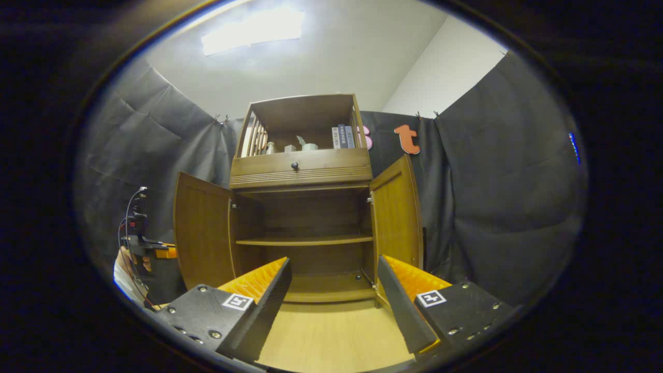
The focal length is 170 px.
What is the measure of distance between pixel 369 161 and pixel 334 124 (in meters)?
0.501

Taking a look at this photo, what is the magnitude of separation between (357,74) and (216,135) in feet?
5.772

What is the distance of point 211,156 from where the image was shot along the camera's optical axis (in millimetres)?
831

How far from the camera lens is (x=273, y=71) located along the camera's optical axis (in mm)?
1307

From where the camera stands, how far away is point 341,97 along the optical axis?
0.742 meters

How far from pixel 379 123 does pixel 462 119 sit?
69.3cm

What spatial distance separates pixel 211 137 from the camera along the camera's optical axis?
2.765 ft

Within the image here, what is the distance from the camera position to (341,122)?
94.4 cm

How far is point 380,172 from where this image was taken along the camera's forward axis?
3.423 feet

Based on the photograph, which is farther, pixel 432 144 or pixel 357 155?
pixel 432 144

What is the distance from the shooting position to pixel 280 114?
0.825m

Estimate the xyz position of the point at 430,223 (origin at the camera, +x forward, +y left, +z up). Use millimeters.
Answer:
(909, -624, -239)

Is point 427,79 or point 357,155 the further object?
point 427,79

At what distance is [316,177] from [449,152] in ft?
3.504

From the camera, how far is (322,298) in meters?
0.518

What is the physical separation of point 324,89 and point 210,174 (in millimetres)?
1778

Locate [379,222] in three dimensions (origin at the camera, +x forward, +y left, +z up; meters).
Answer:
(0.529, -0.157, -0.121)

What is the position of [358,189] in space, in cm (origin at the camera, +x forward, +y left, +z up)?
(64.3, -10.3, 0.6)

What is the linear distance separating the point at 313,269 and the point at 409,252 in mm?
622

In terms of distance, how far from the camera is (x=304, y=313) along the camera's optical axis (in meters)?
0.455
